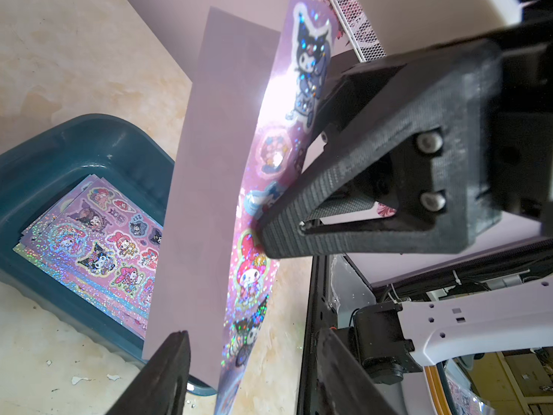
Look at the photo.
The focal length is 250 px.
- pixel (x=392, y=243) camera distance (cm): 10
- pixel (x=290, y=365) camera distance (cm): 39
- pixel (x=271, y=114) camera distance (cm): 8
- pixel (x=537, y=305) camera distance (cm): 30
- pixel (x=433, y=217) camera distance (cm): 10
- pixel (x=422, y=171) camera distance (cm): 9
